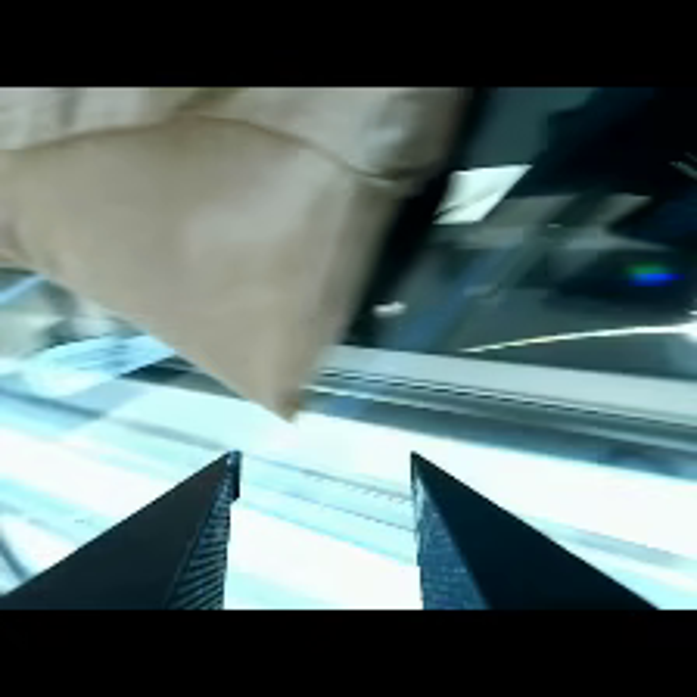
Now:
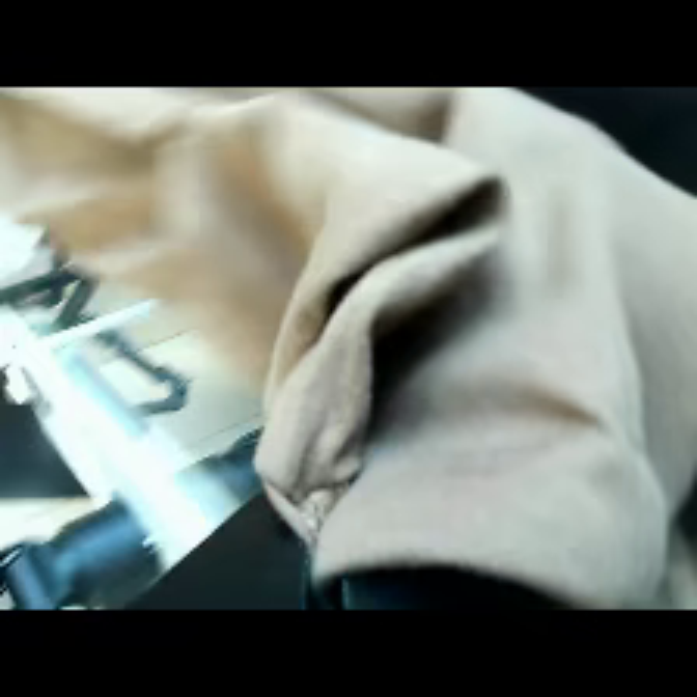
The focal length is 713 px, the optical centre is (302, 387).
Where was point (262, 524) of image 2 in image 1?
on the gripper
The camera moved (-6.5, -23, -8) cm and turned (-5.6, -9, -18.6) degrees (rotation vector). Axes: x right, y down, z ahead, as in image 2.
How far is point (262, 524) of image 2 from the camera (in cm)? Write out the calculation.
Match in image 1: it moves with the camera, so can't triangulate
Depth ≈ 12.4 cm
